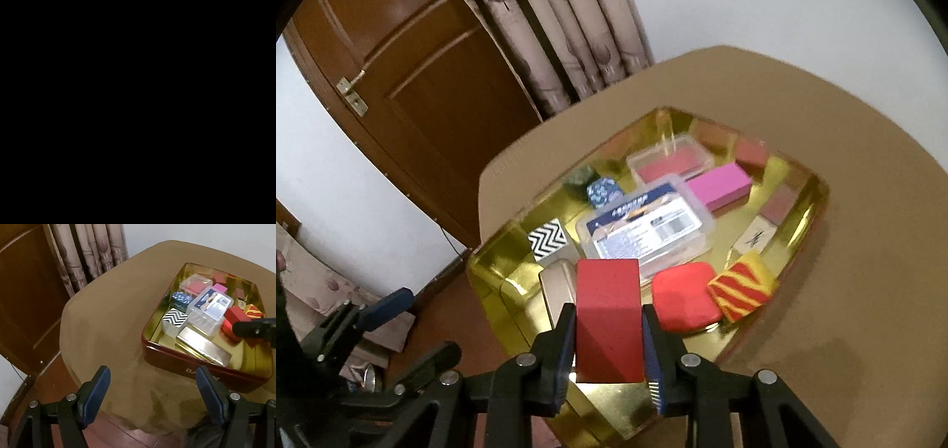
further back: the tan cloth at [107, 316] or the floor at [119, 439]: The floor
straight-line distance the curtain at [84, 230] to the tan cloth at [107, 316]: 59.8 cm
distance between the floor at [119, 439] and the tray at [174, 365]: 64.9 cm
